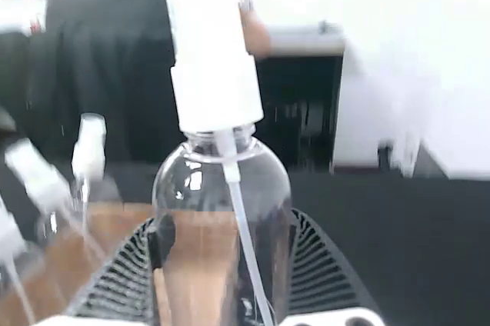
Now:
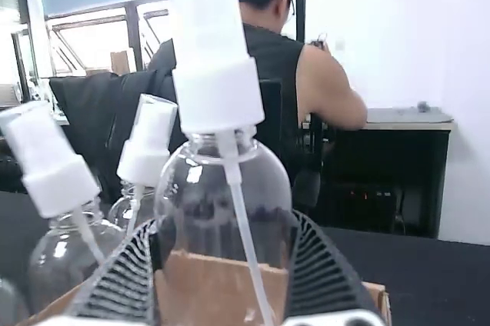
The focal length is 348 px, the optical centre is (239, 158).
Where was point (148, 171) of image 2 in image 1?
[94, 160]
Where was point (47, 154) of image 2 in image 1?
[40, 167]
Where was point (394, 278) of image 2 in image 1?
hidden
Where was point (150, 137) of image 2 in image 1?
[91, 140]
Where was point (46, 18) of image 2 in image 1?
out of view
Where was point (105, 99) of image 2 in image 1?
[17, 63]
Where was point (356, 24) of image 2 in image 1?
out of view
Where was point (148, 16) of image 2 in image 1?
out of view
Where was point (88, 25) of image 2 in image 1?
out of view
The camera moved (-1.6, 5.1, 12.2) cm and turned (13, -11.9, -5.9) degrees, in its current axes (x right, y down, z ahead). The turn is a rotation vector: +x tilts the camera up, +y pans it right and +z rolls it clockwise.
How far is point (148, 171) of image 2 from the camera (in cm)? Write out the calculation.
Match in image 1: (94, 160)
Lens distortion: small
Corrected for the turn = (94, 160) rotated by (-13, 11.9, 5.9) degrees = (168, 227)
Shift in y = 227 - 171 = 56 px
Pixels from centre = 227 - 158 = 69 px
Depth = (focal length * move down - pixels from centre * move ahead) / shift = (348 * 5.1 - 69 * 12.2) / 56 = (1774.8 - 841.8) / 56 = 933 / 56 = 16.7 cm
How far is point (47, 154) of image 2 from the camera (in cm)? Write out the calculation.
Match in image 1: (40, 167)
Lens distortion: small
Corrected for the turn = (40, 167) rotated by (-13, 11.9, 5.9) degrees = (120, 228)
Shift in y = 228 - 154 = 74 px
Pixels from centre = 228 - 158 = 70 px
Depth = (focal length * move down - pixels from centre * move ahead) / shift = (348 * 5.1 - 70 * 12.2) / 74 = (1774.8 - 854) / 74 = 920.8 / 74 = 12.4 cm
